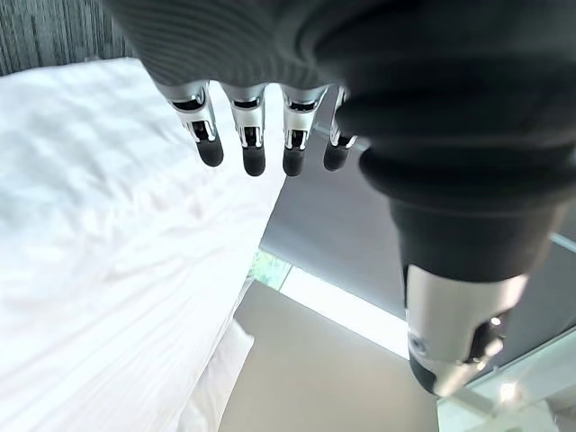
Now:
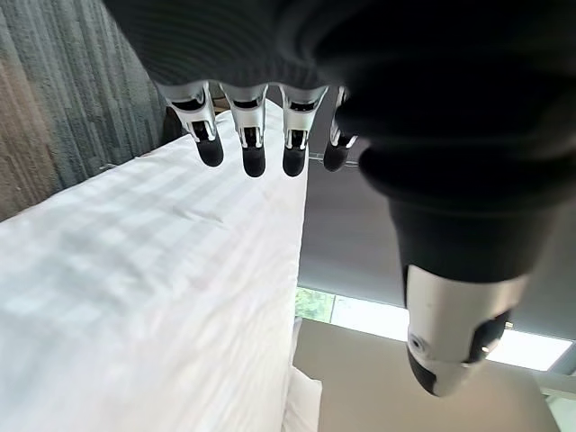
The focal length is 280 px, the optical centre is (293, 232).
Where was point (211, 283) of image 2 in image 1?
[171, 208]
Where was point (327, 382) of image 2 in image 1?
[259, 340]
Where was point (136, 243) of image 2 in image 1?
[106, 144]
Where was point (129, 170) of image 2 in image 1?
[115, 69]
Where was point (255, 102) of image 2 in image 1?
on the gripper
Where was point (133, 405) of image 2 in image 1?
[68, 292]
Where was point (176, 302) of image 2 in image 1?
[133, 213]
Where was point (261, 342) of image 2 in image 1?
[207, 284]
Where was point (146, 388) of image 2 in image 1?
[84, 281]
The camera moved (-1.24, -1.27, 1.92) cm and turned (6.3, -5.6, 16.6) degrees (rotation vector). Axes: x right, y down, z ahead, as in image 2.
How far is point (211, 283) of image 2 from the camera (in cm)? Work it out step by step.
In image 1: (171, 208)
Lens distortion: small
With the camera's turn undone = (171, 208) rotated by (-6.3, 5.6, -16.6) degrees = (204, 270)
Disparity in y = 270 − 283 = -13 px
Pixels from centre = 270 − 232 = 38 px
Depth = (focal length × move down − pixels from centre × move ahead) / disparity = (280 × (-1.27) − 38 × 1.92) / (-13) = (-355.6 − 72.96) / (-13) = -428.56 / (-13) = 33.0 cm
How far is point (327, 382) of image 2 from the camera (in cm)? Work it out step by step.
In image 1: (259, 340)
Lens distortion: small
With the camera's turn undone = (259, 340) rotated by (-6.3, 5.6, -16.6) degrees = (324, 378)
Disparity in y = 378 − 382 = -4 px, too small to triangulate
Depth ≈ 155.5 cm
